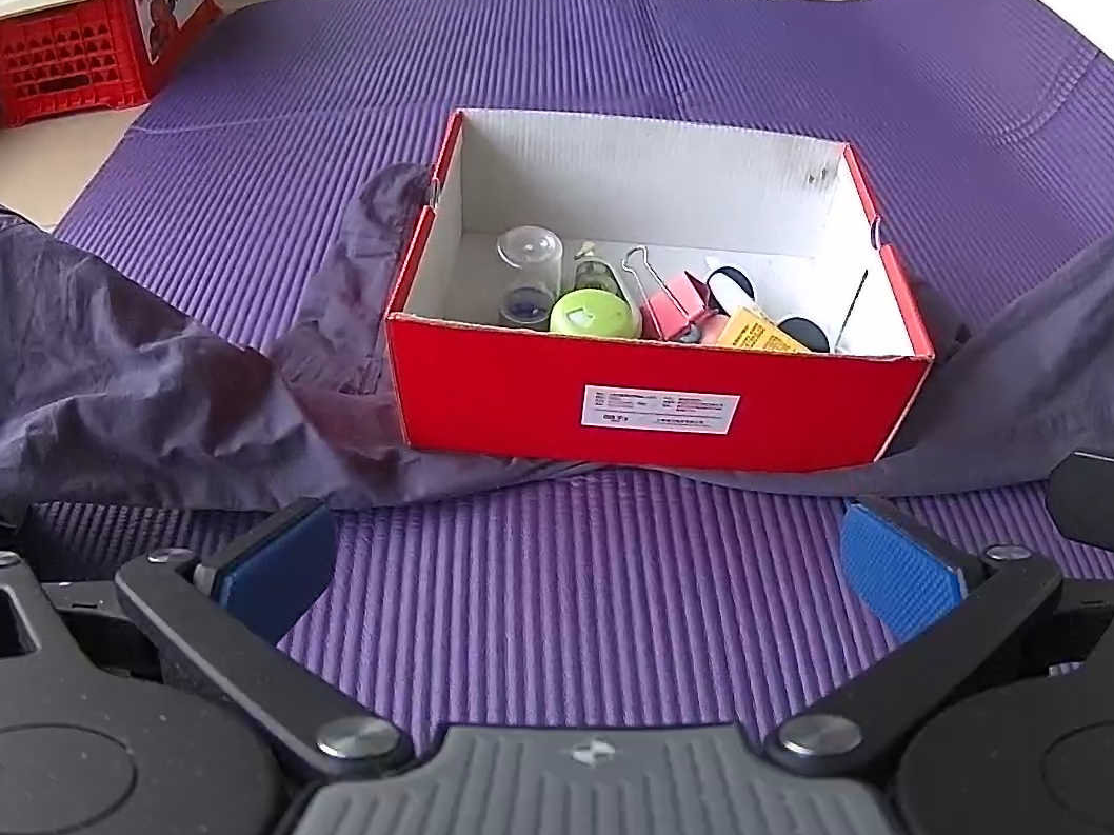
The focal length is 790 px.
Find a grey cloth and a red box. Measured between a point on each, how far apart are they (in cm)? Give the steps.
Grey cloth: pixel (103, 393), depth ≈ 35.7 cm
Red box: pixel (661, 400), depth ≈ 40.1 cm
Difference in the image plane ≈ 29.2 cm
Depth difference = 40.1 - 35.7 = 4.4 cm
Total distance = √(difference in the image plane² + depth difference²) = √(29.2² + 4.4²) = 29.5 cm
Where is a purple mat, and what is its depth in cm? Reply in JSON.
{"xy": [598, 603], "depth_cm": 38.4}
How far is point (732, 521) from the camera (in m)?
0.427
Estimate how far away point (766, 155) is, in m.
0.534
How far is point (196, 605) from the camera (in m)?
0.079
